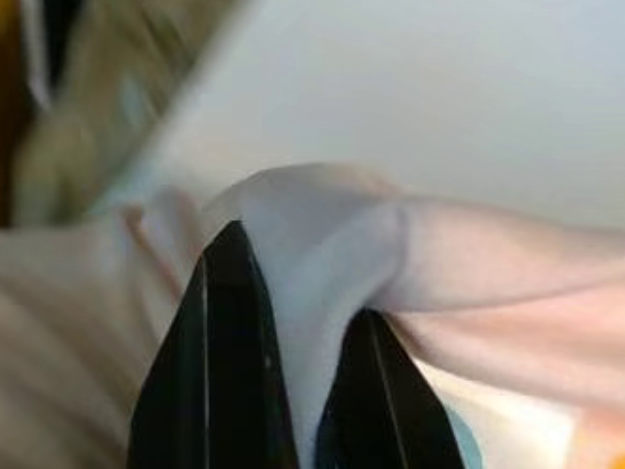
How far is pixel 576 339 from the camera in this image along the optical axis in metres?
0.112

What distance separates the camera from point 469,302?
0.104 meters

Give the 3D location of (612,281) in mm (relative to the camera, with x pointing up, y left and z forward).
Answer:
(-6, -40, 111)

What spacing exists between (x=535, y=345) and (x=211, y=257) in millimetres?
47

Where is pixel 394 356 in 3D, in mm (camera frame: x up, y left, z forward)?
(-13, -8, 84)

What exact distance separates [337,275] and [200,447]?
0.025 metres

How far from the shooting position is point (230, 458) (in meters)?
0.070

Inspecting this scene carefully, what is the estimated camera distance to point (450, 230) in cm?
9.7

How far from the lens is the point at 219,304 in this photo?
3.28 inches

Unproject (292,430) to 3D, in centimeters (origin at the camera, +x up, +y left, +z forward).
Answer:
(-1.9, 0.2, 7.6)

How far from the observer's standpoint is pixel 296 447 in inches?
2.97

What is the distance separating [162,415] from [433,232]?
0.040 meters

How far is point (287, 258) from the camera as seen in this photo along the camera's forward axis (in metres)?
0.091

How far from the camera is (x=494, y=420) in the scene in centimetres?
11.0

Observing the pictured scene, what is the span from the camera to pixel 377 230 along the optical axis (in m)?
0.089
